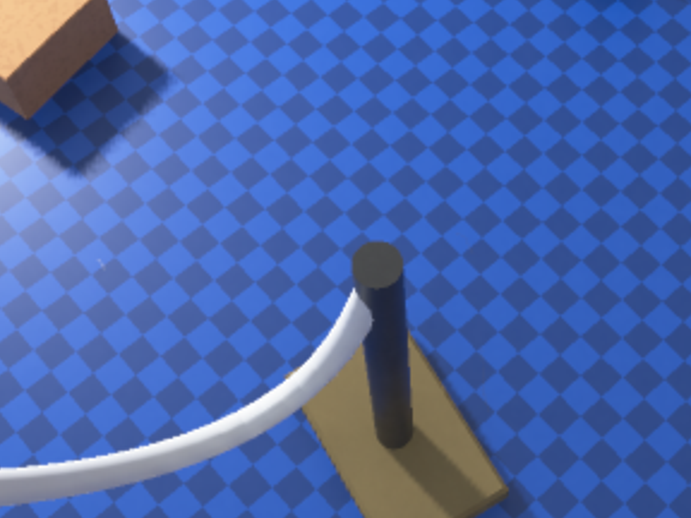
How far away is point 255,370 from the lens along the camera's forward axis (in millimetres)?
608

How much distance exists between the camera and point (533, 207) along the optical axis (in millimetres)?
632

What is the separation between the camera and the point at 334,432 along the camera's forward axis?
1.894 ft

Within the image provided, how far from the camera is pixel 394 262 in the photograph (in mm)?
415

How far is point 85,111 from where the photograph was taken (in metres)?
0.670

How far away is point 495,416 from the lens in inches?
23.26

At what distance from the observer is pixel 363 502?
56.4cm

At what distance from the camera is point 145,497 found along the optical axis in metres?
0.587

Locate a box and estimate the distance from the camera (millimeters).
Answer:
(22,25), 648 millimeters
